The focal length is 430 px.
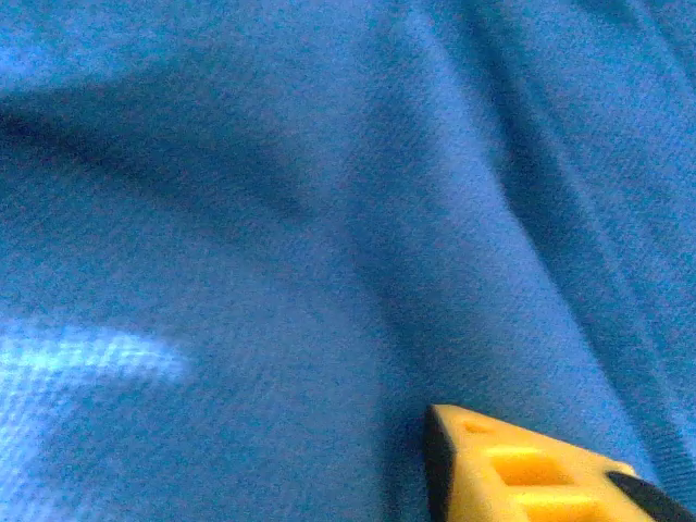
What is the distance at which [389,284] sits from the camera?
89 millimetres

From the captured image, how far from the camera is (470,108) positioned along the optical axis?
0.308 ft

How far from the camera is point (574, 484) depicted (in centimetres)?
6.1

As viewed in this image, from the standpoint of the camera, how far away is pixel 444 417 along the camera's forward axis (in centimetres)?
8.3

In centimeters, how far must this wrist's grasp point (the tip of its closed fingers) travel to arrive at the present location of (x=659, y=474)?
7.3

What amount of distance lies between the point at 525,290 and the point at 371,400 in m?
0.041

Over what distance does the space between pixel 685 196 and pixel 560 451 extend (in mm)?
63

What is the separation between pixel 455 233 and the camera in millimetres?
90

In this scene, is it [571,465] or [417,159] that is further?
[417,159]

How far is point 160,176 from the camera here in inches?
2.78

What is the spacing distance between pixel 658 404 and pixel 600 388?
0.016 m

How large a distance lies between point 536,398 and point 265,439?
57mm

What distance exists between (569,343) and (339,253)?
55mm

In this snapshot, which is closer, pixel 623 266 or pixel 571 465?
pixel 571 465

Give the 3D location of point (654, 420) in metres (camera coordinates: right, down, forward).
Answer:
(0.072, 0.036, 0.099)

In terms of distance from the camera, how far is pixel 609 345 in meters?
0.099

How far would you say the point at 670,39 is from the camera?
8.4cm

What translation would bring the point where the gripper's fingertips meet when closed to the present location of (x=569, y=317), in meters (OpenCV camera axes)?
(0.050, -0.024, 0.004)

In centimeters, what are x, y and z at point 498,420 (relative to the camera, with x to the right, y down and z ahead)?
(3.1, 3.2, 8.7)

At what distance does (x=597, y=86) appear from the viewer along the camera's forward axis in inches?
3.60

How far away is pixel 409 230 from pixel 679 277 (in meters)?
0.062

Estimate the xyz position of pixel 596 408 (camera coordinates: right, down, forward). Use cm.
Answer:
(5.5, 3.2, 9.4)
